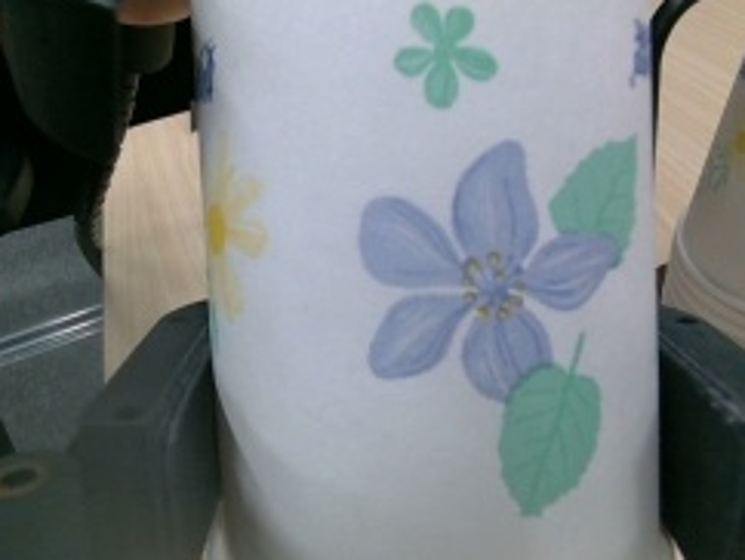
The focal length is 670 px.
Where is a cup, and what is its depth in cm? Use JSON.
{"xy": [438, 543], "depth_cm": 5.8}
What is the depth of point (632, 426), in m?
0.062
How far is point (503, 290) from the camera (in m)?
0.056
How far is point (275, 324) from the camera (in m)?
0.061
